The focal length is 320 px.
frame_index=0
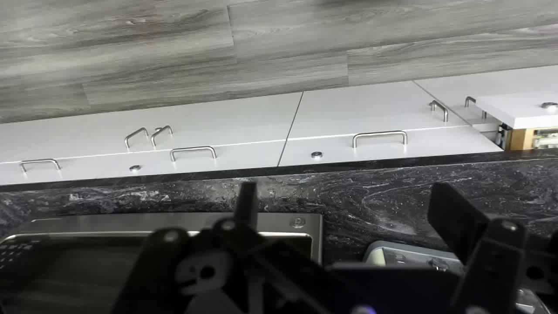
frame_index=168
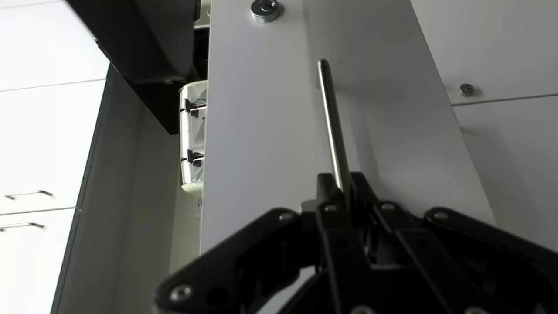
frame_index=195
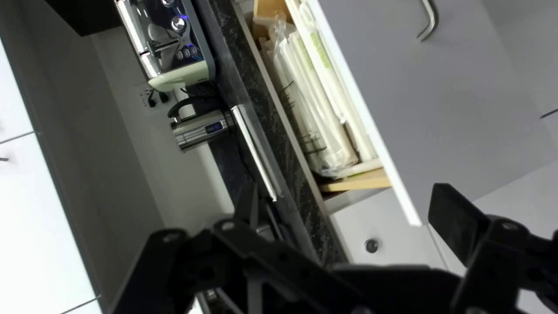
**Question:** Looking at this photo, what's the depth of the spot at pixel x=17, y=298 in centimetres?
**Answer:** I'd estimate 73 cm.

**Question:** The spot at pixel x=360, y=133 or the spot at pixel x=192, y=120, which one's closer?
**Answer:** The spot at pixel x=360, y=133 is closer to the camera.

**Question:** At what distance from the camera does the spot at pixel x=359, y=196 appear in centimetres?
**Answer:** It's about 49 cm away.

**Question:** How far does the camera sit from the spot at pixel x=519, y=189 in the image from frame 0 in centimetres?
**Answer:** About 55 cm from the camera.

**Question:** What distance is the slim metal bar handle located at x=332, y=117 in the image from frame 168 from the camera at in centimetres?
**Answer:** I'd estimate 16 cm.

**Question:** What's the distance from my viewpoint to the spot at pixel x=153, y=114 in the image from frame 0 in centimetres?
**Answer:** 130 cm, roughly.

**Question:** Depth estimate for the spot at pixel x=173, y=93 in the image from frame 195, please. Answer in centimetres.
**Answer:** It's roughly 112 cm from the lens.

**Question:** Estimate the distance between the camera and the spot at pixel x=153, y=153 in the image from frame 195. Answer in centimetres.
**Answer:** Looks like 109 cm.

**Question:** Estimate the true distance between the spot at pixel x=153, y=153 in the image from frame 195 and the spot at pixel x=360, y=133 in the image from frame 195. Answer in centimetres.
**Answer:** Roughly 81 cm.

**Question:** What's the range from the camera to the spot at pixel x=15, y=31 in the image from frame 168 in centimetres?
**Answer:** About 107 cm.

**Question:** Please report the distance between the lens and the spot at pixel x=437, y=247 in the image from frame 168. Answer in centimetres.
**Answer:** It's roughly 10 cm from the lens.

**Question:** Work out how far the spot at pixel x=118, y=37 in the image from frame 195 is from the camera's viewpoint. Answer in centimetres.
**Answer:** Around 111 cm.

